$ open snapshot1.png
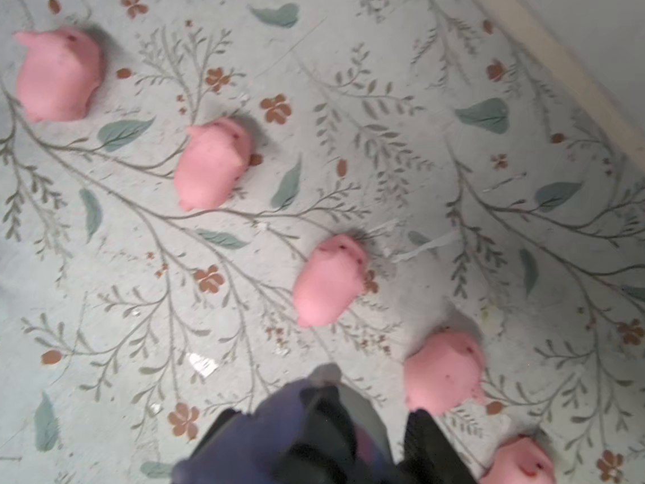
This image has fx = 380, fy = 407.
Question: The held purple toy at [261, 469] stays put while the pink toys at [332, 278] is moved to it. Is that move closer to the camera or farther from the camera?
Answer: closer

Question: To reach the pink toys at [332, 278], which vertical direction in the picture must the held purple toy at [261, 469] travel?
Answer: up

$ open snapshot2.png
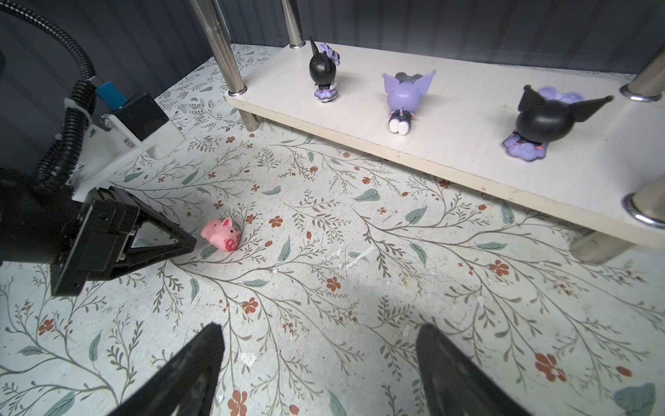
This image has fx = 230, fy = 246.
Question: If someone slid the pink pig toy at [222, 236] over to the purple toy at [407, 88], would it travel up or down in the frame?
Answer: up

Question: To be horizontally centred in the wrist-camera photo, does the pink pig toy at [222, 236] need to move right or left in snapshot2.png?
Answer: right

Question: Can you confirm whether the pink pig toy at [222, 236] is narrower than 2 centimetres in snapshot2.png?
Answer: no

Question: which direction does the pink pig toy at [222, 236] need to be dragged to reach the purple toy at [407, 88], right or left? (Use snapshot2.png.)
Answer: right

